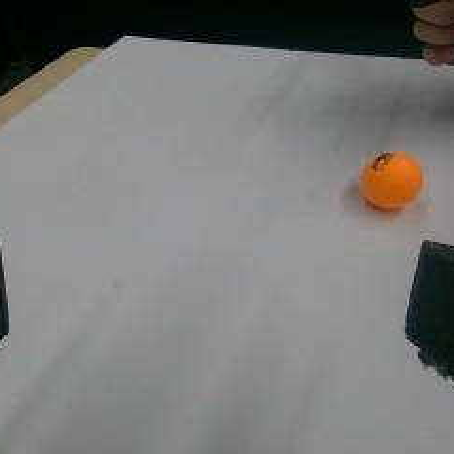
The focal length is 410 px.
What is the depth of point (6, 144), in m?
0.433
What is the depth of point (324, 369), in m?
0.226
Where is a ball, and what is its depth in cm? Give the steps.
Pixel: (392, 180)
Edge pixels: (392, 152), (392, 210)
Apparent size = 210 - 152 = 58 px
True size ~ 4.1 cm
Distance from the camera = focal length * true size / apparent size = 410 * 4.1 / 58 = 29.0 cm
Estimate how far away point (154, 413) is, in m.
0.221
